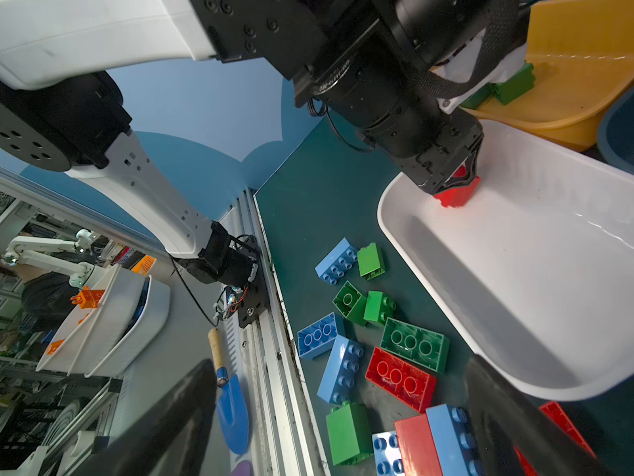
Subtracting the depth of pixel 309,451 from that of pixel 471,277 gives -4.6 centimetres.
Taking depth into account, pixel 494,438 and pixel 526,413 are 2.0 centimetres apart.
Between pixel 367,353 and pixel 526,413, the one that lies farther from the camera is pixel 367,353.
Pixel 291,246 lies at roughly 52.2 centimetres from the camera.
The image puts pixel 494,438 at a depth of 8.0 centimetres.
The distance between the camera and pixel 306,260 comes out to 47.3 centimetres.
